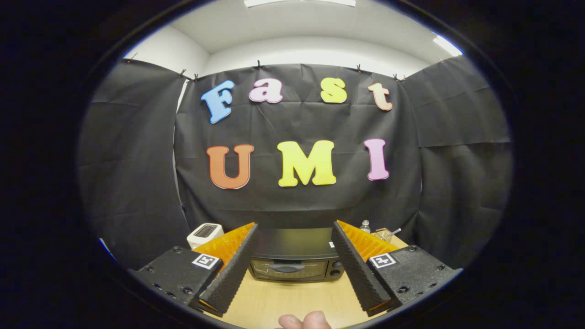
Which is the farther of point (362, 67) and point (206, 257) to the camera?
point (362, 67)

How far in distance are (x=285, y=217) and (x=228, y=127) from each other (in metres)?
0.761

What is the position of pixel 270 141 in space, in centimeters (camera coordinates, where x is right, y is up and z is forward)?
(-16.3, 18.1, 89.2)

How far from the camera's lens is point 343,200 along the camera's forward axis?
0.874 m

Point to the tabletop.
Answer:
[283, 299]

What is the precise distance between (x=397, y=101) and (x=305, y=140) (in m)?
0.981

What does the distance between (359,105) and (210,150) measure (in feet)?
3.721

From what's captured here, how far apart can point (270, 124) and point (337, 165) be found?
1.729ft

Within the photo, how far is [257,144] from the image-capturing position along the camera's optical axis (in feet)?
2.896

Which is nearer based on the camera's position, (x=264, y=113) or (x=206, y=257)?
(x=206, y=257)

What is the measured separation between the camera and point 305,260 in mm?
384

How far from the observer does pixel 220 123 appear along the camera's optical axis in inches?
34.31

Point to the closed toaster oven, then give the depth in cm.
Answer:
(292, 260), 38.5 cm

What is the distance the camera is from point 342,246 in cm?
10.9

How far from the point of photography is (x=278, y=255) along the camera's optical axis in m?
0.417

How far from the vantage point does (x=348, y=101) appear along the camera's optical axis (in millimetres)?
953

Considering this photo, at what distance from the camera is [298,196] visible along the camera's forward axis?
0.867 m

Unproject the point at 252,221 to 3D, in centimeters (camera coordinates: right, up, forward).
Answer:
(-27.9, -39.4, 83.2)
